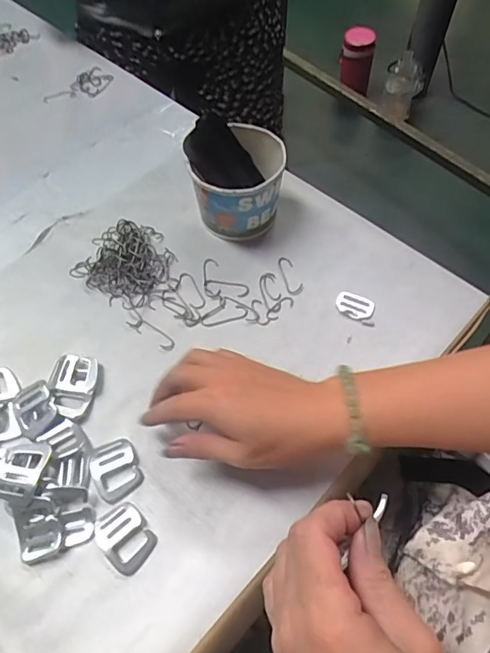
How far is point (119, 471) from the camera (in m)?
0.39
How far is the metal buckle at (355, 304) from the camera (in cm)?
46.4
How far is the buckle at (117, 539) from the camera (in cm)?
36.6
